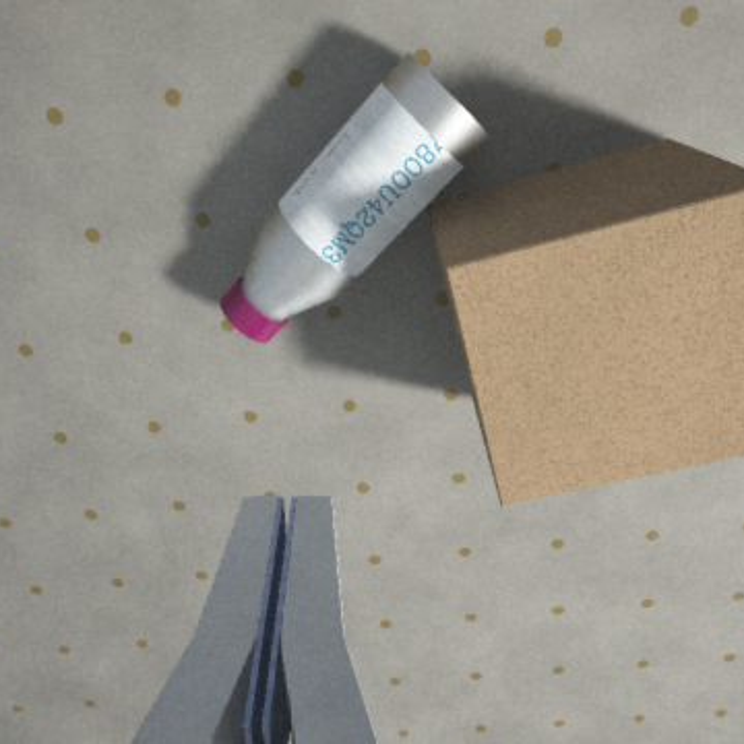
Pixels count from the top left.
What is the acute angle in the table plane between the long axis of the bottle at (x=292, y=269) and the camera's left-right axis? 47 degrees.
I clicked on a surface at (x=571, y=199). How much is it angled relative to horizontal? 90 degrees.
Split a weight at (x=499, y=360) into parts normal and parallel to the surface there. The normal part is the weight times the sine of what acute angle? 90 degrees.
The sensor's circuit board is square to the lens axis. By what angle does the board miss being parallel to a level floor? 27 degrees.
